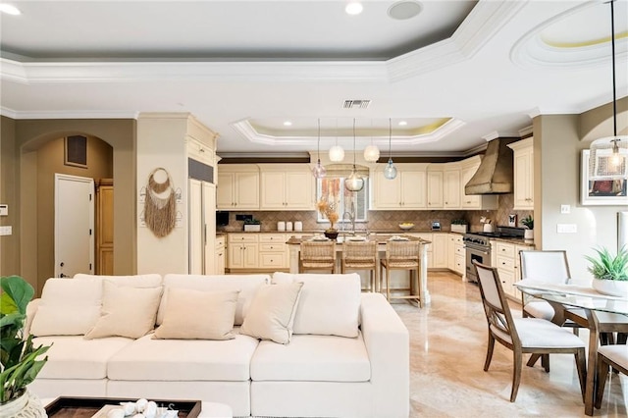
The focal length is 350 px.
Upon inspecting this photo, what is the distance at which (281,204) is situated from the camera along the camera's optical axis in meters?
7.89

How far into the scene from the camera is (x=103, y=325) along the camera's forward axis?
8.61ft

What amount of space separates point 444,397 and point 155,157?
4251 mm

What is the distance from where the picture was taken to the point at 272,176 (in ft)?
25.8

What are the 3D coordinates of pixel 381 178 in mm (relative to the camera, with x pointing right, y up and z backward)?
(1517, 698, -7957)

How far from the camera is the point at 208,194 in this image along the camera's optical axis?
18.3ft

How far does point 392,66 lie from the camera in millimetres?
3383

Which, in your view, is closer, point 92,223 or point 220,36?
point 220,36

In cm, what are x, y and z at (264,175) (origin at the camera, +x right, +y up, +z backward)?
(-110, 75, -786)

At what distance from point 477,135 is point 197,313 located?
5.70 metres

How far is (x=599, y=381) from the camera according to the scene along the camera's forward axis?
2441mm

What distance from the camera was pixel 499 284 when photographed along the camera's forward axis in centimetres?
265

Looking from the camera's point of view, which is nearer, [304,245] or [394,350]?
[394,350]

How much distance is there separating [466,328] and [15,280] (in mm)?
4296

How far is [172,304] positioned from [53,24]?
2.48 meters

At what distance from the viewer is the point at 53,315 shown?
2.68m

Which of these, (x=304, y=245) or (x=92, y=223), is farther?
(x=92, y=223)

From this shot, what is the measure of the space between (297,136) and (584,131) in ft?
15.1

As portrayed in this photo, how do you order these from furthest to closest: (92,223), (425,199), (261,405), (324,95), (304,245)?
(425,199), (92,223), (304,245), (324,95), (261,405)

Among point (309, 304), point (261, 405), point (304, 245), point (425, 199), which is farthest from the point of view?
point (425, 199)

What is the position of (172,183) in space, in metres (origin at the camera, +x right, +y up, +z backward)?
(-1.89, 0.33, -4.70)

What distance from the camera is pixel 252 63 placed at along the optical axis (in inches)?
133

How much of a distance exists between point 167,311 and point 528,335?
2.70 m
